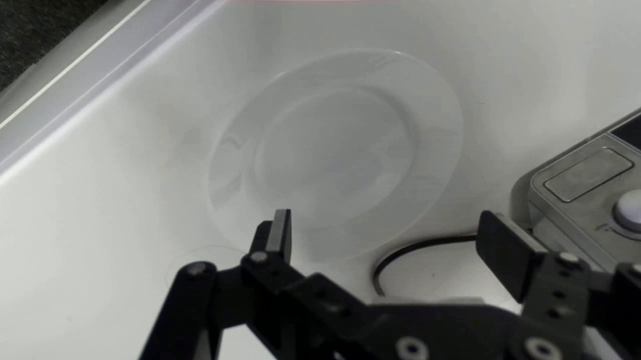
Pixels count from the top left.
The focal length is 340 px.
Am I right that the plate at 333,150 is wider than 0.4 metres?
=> nope
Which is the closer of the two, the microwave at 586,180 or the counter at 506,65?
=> the counter
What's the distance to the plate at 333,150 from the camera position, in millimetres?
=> 248 millimetres
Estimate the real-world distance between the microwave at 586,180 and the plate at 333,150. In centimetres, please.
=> 22 centimetres
